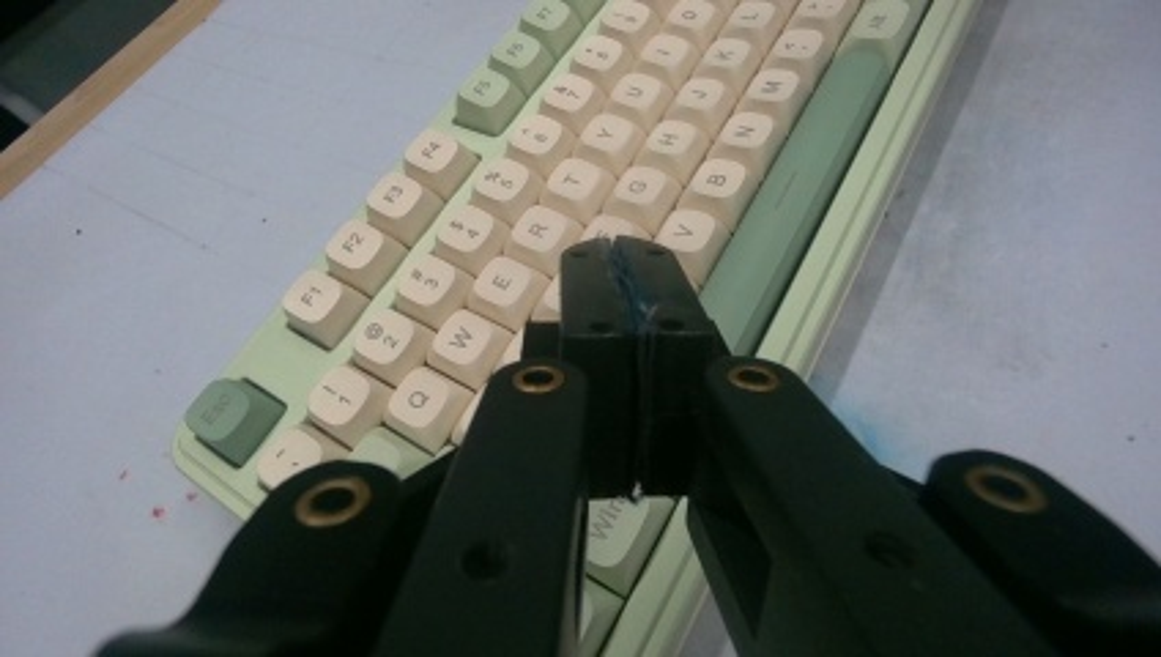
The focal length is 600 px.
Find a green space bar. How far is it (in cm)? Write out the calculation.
Location: (751, 277)
Edges: (766, 181), (824, 211)
Apparent size = √((824 - 766)² + (211 - 181)²) = 65 px
True size ≈ 1.7 cm
Depth = focal length · true size / apparent size = 600 · 1.7 / 65 = 15.7 cm
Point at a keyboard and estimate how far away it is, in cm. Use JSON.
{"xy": [691, 124], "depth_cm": 17.3}
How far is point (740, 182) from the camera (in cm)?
15.9
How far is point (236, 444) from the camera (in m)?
0.152
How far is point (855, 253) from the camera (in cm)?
15.5
